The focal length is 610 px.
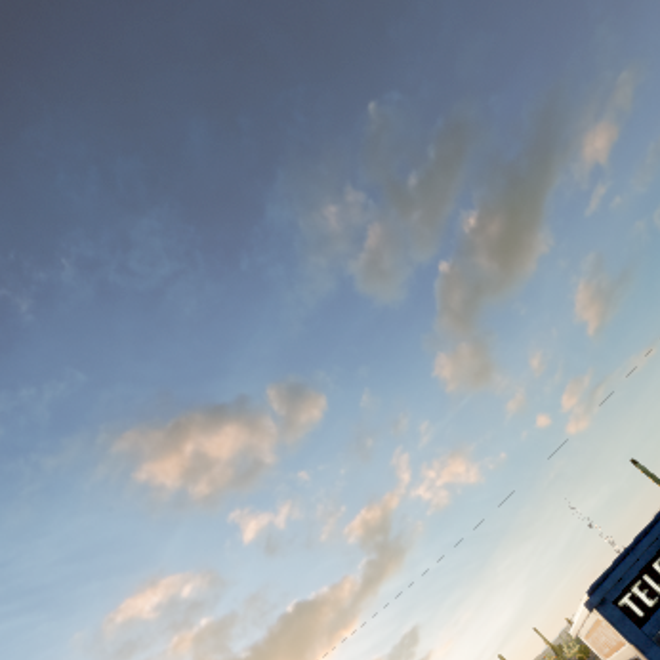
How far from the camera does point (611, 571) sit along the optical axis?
102 inches

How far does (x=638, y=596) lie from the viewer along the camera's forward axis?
248 centimetres

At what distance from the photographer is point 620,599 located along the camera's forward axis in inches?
97.9

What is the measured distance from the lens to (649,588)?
2.48 m

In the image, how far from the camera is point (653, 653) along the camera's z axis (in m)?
2.33

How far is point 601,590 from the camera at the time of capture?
2508 mm

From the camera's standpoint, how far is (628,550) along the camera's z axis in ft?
8.60

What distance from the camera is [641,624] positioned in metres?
2.41
